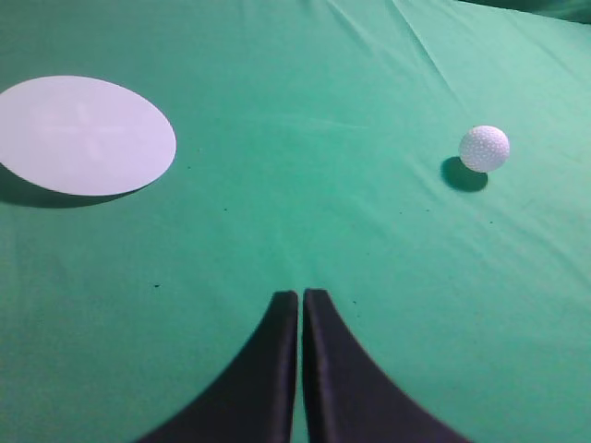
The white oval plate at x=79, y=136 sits thirty-one centimetres from the camera.
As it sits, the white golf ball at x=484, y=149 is four centimetres tall.
